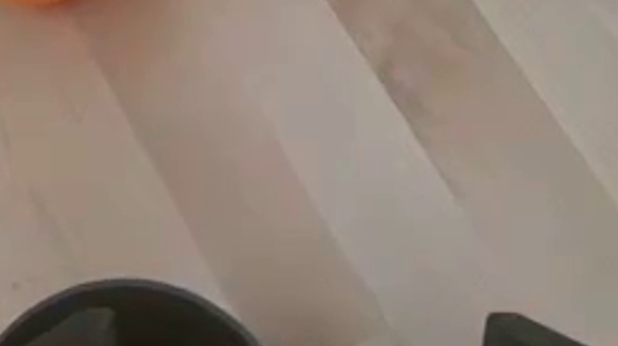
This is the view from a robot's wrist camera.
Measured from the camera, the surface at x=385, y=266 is 11.2 in away.
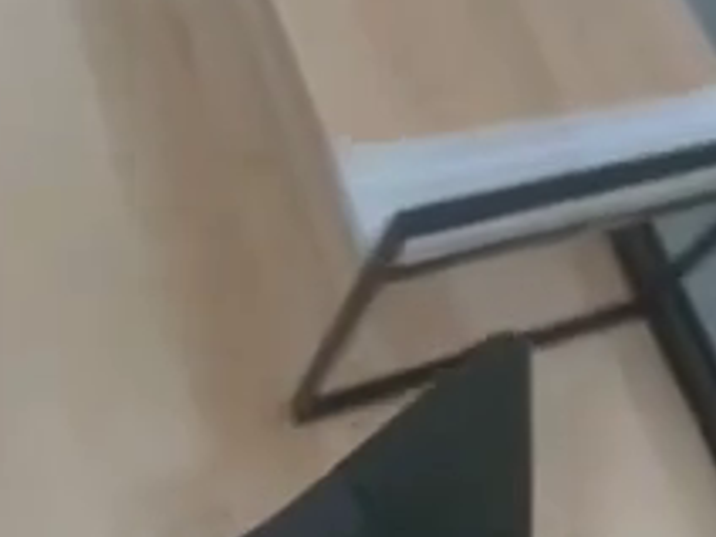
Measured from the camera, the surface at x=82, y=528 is 18.2 in away.
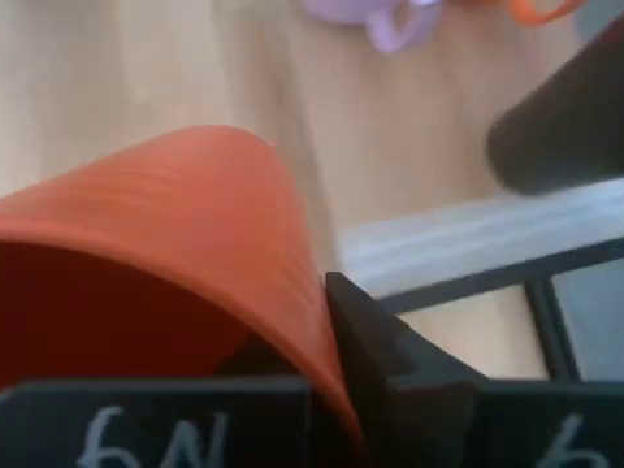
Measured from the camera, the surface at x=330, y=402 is 2.4 in away.
